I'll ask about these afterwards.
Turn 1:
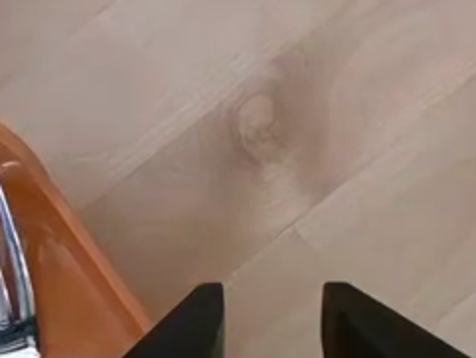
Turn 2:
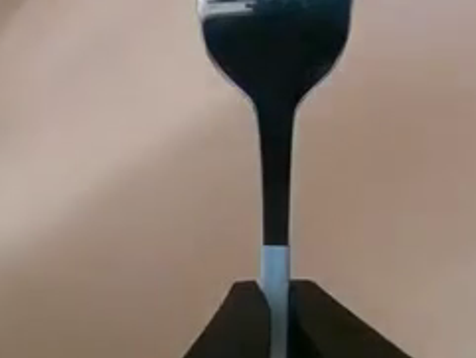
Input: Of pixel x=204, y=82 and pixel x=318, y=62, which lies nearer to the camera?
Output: pixel x=318, y=62
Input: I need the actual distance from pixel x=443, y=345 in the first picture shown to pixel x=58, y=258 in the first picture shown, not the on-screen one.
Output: 14.8 centimetres
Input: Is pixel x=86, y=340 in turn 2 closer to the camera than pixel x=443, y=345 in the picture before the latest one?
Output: nope
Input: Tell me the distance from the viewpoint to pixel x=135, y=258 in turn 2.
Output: 26.4 centimetres
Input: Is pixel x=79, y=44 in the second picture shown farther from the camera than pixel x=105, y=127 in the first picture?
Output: yep
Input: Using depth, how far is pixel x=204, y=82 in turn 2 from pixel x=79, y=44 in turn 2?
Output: 5.2 centimetres
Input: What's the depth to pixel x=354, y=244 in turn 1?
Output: 21.7 centimetres
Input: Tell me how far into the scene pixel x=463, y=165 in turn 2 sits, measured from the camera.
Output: 23.8 centimetres
